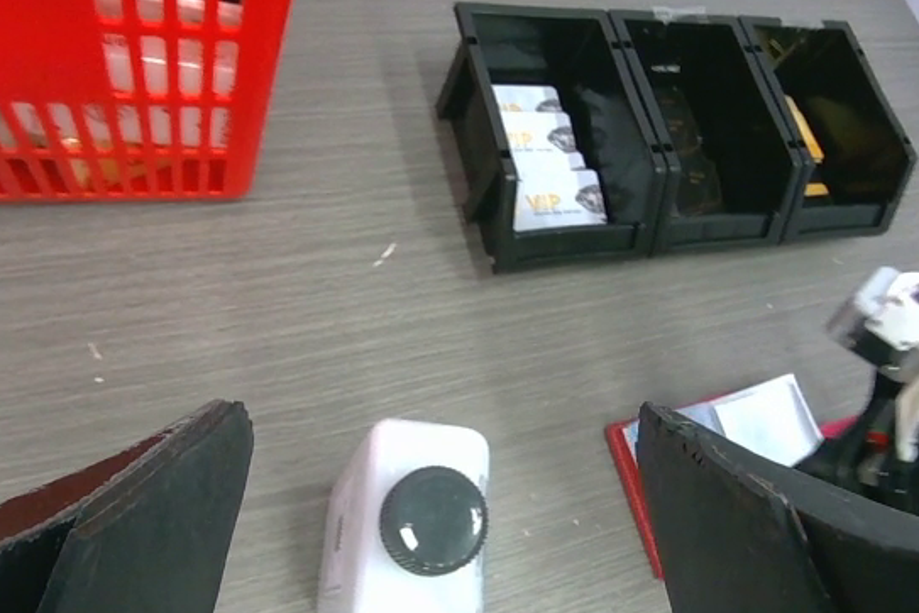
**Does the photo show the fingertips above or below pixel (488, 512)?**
above

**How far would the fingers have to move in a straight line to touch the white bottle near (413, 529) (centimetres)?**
about 7.8 centimeters

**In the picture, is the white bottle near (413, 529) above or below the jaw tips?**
below

